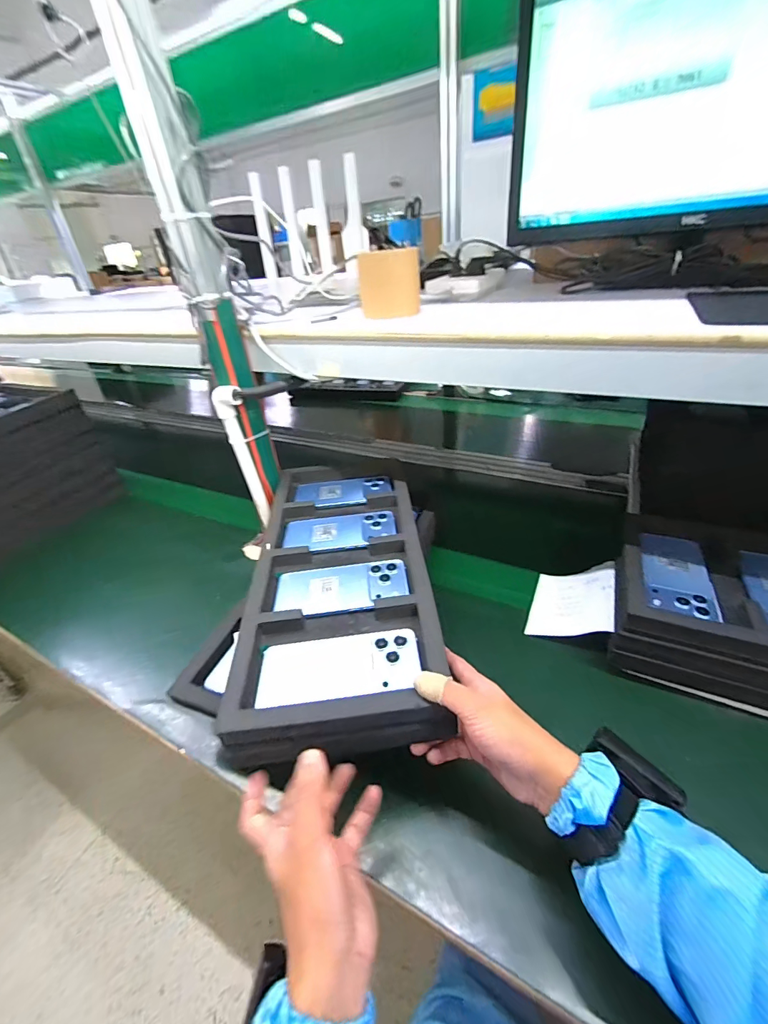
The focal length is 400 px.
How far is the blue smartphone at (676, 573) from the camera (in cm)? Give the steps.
Edge pixels: (684, 539), (685, 616)
Real span across the view ≈ 9.8 cm
Span in pixels = √((685 − 684)² + (616 − 539)²) = 77 px
Depth = focal length × real span ÷ span in pixels = 400 × 9.8 ÷ 77 = 50.9 cm
